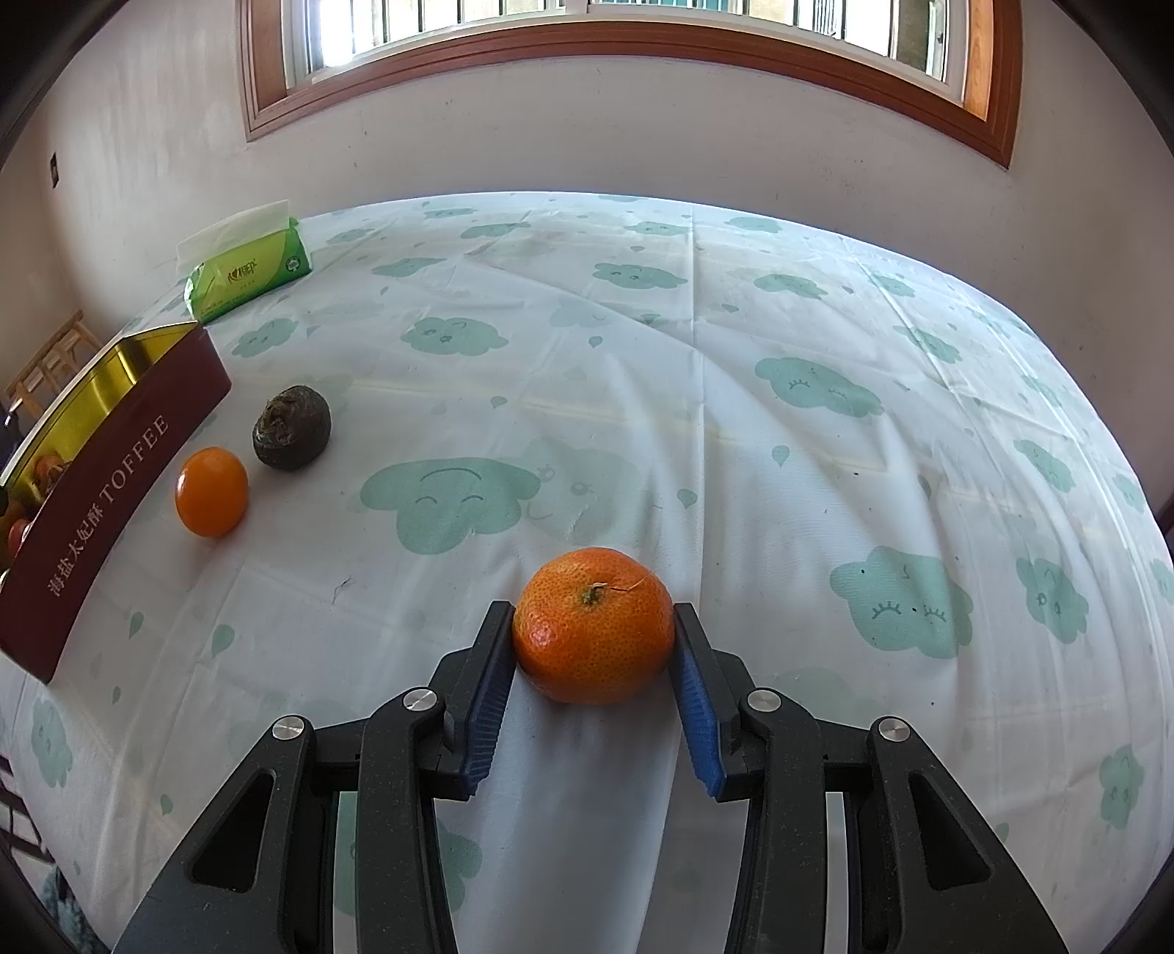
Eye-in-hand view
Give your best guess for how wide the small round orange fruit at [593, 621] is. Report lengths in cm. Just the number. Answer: 3.9
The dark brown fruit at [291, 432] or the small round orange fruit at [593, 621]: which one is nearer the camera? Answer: small round orange fruit
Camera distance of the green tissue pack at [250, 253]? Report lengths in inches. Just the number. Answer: 11.4
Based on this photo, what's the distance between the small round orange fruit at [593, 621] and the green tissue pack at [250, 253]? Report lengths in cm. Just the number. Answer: 45.0
